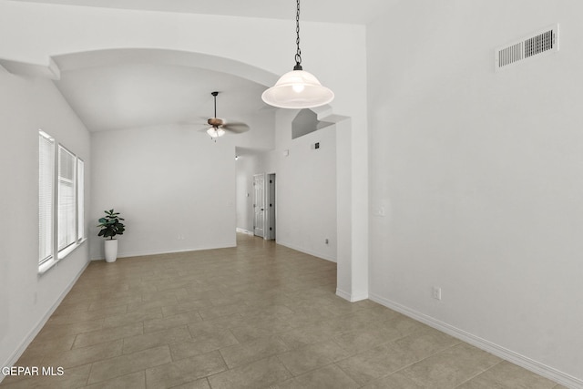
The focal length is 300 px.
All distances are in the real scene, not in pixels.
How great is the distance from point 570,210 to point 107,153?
26.5 feet

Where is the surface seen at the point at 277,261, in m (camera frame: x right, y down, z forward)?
(-0.30, 1.43, 6.53)

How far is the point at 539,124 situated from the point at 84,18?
3955mm

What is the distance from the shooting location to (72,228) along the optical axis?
16.8 feet

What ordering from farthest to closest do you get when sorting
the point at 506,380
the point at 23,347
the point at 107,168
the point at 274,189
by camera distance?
the point at 274,189 → the point at 107,168 → the point at 23,347 → the point at 506,380

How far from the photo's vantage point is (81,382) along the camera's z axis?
2279mm

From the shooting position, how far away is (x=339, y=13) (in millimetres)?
3539

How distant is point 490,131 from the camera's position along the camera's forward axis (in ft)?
8.71

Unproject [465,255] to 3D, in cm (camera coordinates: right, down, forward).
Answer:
(164, 58, 286)

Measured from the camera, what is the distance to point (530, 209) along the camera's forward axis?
7.84 feet

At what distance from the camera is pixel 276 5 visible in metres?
3.12

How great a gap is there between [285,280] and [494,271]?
3.11m

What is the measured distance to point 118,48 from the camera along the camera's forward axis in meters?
2.85

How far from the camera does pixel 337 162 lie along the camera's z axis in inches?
166

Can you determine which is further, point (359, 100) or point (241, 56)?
point (359, 100)

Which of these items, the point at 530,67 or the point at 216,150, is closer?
the point at 530,67

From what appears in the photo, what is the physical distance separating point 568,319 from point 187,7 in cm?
415

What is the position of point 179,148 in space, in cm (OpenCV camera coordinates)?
(-289, -118, 784)

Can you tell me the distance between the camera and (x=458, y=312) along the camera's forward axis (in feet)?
9.56

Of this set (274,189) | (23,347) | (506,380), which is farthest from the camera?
(274,189)

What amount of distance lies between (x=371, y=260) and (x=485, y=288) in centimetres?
147

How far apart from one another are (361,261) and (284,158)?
199 inches
